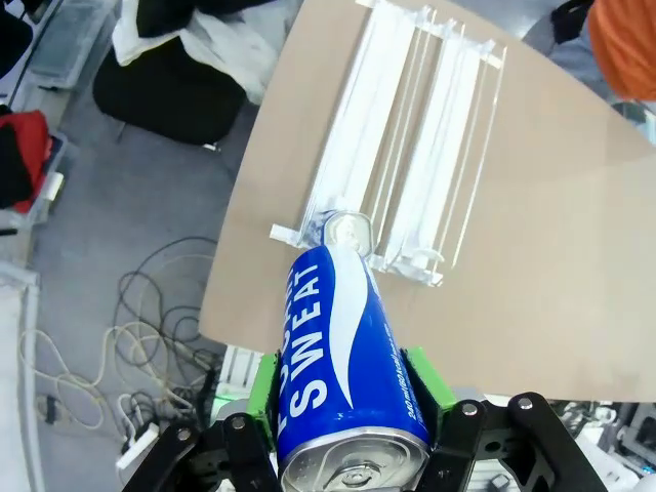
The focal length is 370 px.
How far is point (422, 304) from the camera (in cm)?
52.4
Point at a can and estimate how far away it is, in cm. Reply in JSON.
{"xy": [352, 427], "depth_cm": 9.3}
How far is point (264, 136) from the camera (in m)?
0.452
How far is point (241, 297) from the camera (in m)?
0.475
